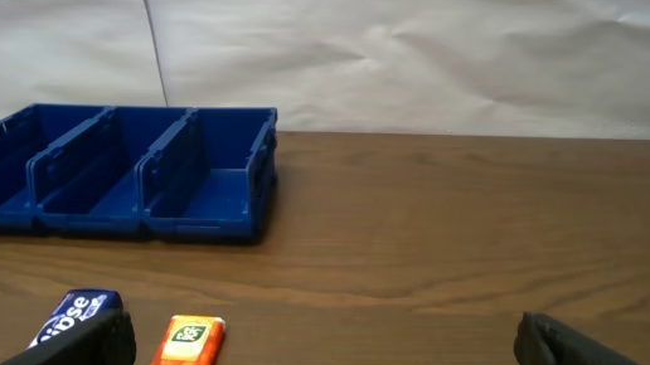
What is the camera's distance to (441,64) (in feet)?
1.82

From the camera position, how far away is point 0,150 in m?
0.43

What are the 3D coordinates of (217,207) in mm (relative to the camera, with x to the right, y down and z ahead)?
(-114, 26, 439)

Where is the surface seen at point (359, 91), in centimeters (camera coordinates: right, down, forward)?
(4.9, -12.8, 58.1)

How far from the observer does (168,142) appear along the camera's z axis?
396 millimetres

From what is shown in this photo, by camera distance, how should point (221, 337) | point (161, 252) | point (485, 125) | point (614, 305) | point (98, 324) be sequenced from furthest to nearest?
point (485, 125) → point (161, 252) → point (614, 305) → point (221, 337) → point (98, 324)

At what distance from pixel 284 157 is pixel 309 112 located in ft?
0.31

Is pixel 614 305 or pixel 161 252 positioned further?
pixel 161 252

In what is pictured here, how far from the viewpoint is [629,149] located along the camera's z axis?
567 mm

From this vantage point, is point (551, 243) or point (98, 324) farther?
point (551, 243)

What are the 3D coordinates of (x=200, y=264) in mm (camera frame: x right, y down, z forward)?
(-110, 73, 365)

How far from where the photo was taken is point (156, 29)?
559 mm

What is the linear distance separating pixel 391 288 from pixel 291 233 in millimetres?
116

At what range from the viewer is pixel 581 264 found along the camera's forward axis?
36.1cm

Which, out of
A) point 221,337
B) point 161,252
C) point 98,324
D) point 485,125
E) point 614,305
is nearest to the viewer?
point 98,324

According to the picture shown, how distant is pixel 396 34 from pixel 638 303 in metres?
0.40

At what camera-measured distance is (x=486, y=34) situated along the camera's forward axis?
53.3 centimetres

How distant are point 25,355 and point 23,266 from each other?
368 millimetres

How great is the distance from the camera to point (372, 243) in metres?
0.39

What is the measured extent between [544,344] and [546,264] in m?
0.31

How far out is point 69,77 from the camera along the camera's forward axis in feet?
1.99

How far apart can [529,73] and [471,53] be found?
0.281 ft

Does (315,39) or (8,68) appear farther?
(8,68)
